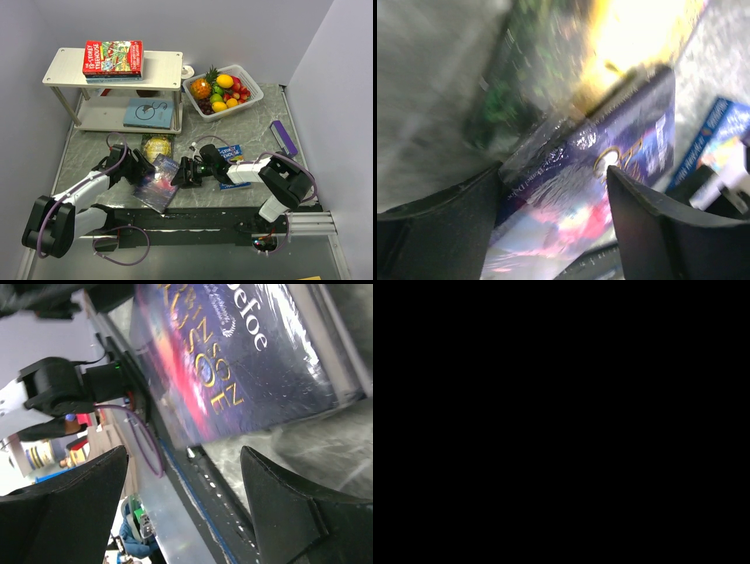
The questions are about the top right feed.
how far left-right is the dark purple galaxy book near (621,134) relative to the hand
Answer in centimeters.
About 4.5cm right, I think.
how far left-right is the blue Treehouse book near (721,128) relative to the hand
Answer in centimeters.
About 23.9cm right, I think.
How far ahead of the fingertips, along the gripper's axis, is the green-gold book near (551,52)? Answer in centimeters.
Around 2.8cm forward.
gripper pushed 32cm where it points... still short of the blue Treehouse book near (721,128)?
No
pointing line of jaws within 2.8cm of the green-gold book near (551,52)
No
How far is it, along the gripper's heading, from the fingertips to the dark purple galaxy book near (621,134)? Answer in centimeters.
It's 2.0cm.
